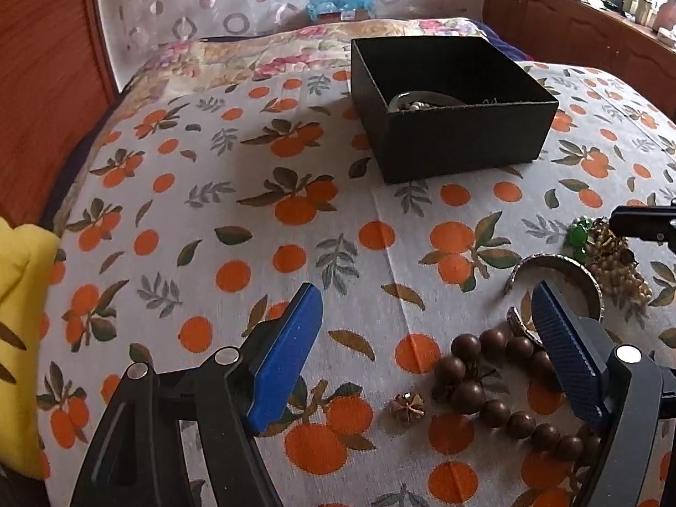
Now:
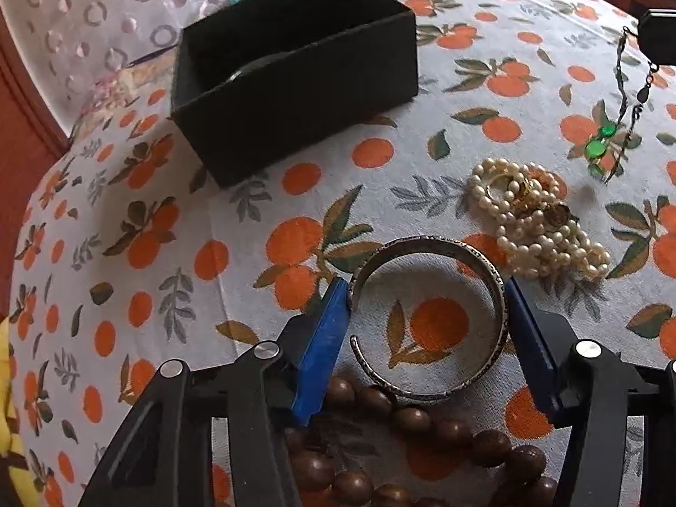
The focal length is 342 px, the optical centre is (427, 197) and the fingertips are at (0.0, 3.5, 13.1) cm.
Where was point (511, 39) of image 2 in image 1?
[596, 132]
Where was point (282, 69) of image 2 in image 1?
[463, 114]
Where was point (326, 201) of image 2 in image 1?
[476, 216]
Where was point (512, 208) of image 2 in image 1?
[600, 249]
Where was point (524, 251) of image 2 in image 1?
[606, 275]
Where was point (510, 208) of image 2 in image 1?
[599, 248]
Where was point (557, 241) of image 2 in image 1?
[625, 273]
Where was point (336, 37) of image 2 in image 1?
[509, 104]
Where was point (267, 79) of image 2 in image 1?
[449, 117]
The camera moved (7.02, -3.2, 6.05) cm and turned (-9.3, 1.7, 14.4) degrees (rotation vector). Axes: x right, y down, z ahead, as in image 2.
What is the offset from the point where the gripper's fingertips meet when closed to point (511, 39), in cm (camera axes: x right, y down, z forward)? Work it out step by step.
In image 1: (596, 132)
Lens distortion: too large to triangulate
Depth ≈ 24.3 cm
Right of the camera ≈ 6.6 cm
Down from the camera ≈ -12.5 cm
Offset = (right, down, depth) − fingertips = (6.6, -12.5, 24.3) − (0.0, 3.5, 13.1) = (6.6, -16.0, 11.2) cm
Between the fingers? no
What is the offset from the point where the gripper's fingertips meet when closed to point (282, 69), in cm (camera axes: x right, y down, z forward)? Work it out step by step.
In image 1: (463, 114)
Lens distortion: too large to triangulate
Depth ≈ 13.5 cm
Right of the camera ≈ -6.5 cm
Down from the camera ≈ -5.7 cm
Offset = (right, down, depth) − fingertips = (-6.5, -5.7, 13.5) − (0.0, 3.5, 13.1) = (-6.5, -9.2, 0.4) cm
Between the fingers? no
